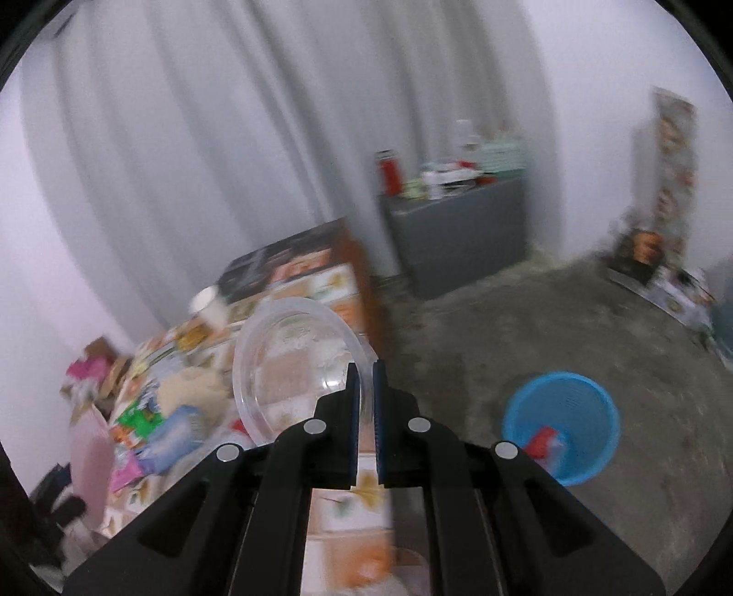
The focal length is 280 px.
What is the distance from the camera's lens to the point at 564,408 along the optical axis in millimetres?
531

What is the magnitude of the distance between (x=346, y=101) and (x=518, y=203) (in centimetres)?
79.8

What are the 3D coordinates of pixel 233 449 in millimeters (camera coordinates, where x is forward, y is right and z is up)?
(65, -36, -41)

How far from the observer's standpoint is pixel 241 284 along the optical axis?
88.8 centimetres

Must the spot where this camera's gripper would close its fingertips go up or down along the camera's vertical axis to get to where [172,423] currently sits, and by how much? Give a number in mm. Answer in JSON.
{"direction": "down", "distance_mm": 123}

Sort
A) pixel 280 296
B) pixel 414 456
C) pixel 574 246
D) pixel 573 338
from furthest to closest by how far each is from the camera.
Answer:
pixel 574 246 > pixel 573 338 > pixel 280 296 > pixel 414 456

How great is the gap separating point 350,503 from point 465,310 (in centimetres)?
92.3

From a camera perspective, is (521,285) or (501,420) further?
(521,285)

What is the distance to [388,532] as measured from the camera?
231mm

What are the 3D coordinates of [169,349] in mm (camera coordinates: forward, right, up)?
(453, -378, -90)

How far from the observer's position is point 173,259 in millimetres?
1170

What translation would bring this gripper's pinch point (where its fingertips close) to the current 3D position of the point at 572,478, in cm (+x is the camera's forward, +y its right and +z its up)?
(20.0, 38.2, -28.5)

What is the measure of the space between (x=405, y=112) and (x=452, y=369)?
1051 mm

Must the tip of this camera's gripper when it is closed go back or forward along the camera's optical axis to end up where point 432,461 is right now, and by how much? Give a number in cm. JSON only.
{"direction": "back", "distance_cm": 6.9}

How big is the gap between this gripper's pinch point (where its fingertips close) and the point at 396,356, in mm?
891

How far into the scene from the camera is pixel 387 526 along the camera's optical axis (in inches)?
9.28

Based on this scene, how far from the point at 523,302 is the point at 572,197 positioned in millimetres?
498

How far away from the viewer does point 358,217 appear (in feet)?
3.814

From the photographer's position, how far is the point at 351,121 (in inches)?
36.95

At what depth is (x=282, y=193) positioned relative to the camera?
1100mm

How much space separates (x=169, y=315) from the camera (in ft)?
4.402

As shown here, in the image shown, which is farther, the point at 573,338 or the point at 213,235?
the point at 213,235

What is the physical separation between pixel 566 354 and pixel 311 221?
1064 millimetres

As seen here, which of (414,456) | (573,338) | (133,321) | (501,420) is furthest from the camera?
(133,321)

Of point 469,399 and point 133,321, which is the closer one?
point 469,399

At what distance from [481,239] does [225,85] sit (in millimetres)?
1227

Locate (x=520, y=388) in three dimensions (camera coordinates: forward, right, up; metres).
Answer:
(0.724, 0.473, -0.256)
